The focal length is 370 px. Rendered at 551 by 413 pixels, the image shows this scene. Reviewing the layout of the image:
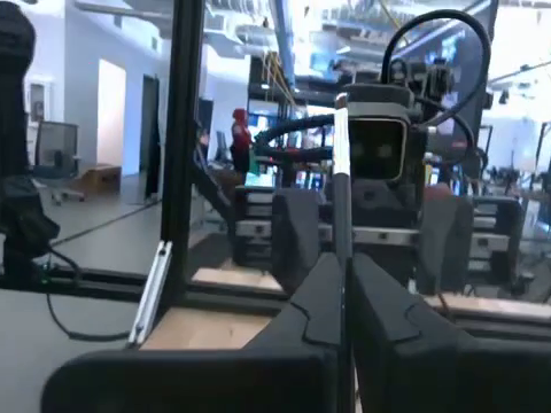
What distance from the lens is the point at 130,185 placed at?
5.128 meters

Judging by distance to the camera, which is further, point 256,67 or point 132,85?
point 132,85

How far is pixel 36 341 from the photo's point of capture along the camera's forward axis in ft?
6.382

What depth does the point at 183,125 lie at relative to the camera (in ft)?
1.862

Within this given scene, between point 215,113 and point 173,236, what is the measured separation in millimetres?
4300

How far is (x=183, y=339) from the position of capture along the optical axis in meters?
0.532

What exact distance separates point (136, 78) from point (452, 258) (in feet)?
18.240

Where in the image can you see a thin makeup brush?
[341,195]

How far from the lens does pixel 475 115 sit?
0.850 metres

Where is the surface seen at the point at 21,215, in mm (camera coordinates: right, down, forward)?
(-389, 13, 603)

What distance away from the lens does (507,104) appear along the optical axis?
412.1 cm

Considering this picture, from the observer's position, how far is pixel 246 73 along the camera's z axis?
460.6cm

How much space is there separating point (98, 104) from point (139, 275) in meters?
4.853

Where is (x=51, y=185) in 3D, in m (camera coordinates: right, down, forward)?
(-2.575, -0.244, 4.501)

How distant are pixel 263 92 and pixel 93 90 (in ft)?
7.013

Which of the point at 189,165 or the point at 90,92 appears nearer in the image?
the point at 189,165

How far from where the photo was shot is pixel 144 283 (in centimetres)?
65.2

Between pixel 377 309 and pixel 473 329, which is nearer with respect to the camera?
pixel 377 309
